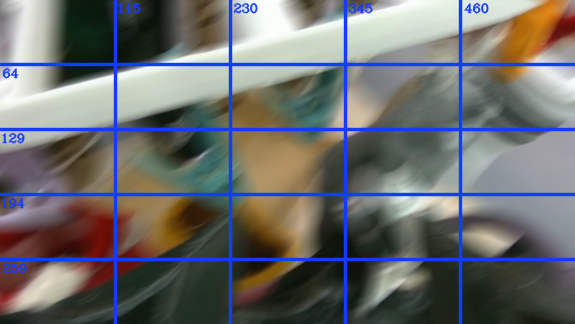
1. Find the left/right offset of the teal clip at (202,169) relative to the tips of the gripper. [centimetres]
Left: 5.3 cm.
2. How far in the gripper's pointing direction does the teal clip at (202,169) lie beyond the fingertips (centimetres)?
3.0 cm.
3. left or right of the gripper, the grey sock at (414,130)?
Right.
